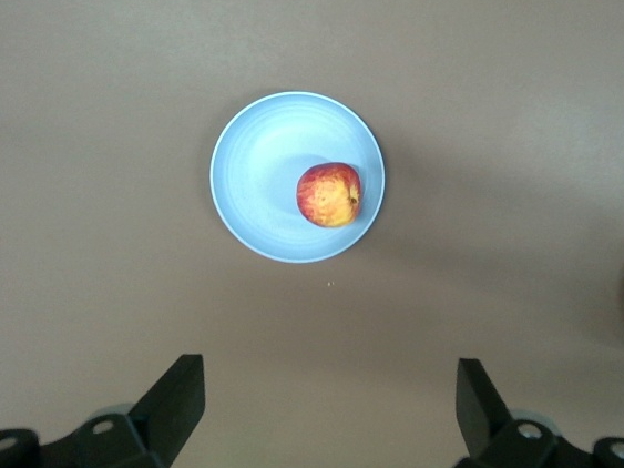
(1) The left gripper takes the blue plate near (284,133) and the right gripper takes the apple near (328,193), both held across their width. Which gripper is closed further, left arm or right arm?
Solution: right arm
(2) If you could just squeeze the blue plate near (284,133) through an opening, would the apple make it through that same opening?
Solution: yes
